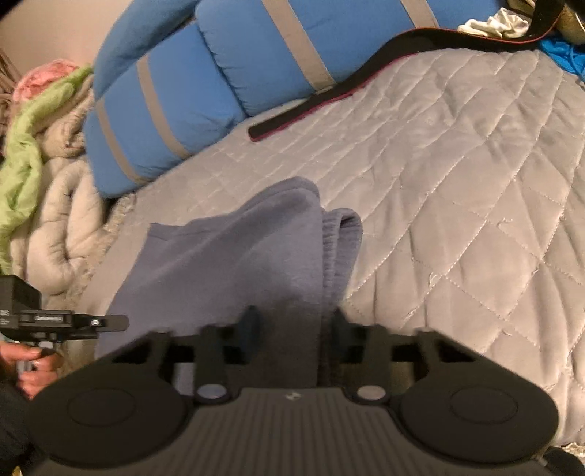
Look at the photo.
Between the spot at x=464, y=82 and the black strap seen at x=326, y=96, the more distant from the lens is the black strap seen at x=326, y=96.
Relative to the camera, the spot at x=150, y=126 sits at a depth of fifty-eight centimetres.
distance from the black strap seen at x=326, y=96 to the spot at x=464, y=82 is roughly twenty-three centimetres
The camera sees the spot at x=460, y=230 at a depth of fourteen centimetres.
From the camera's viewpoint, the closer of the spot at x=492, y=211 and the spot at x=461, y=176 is the spot at x=492, y=211.
